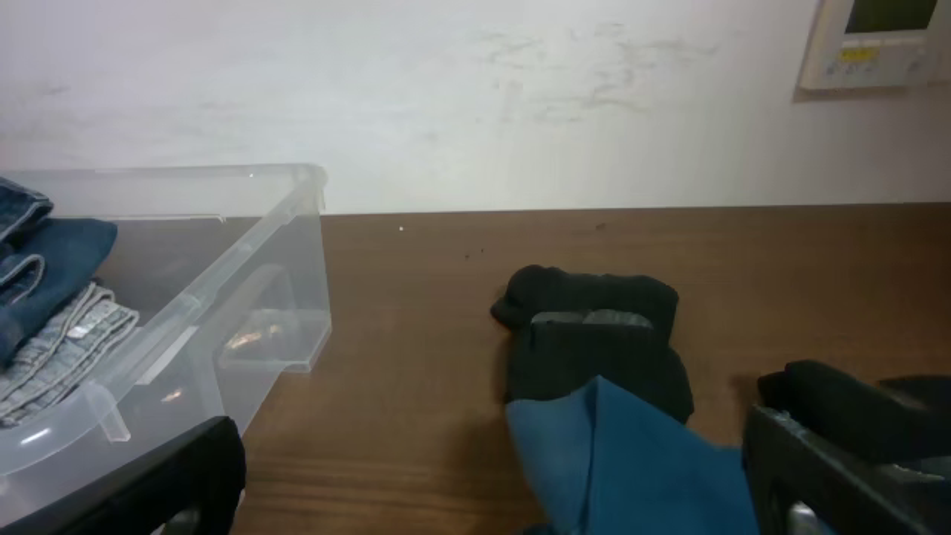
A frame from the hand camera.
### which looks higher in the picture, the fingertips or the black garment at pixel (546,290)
the black garment at pixel (546,290)

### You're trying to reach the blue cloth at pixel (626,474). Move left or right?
right

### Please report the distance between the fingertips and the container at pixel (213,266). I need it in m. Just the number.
0.199

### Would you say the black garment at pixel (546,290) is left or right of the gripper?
right

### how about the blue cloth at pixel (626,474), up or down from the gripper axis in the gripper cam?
down

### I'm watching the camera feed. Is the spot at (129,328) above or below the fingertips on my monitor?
above

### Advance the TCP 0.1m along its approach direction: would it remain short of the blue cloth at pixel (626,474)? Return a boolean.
false

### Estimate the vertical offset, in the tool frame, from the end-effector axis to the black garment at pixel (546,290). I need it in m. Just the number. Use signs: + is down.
0.115

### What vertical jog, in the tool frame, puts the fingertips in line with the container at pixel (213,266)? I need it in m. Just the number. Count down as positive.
0.030

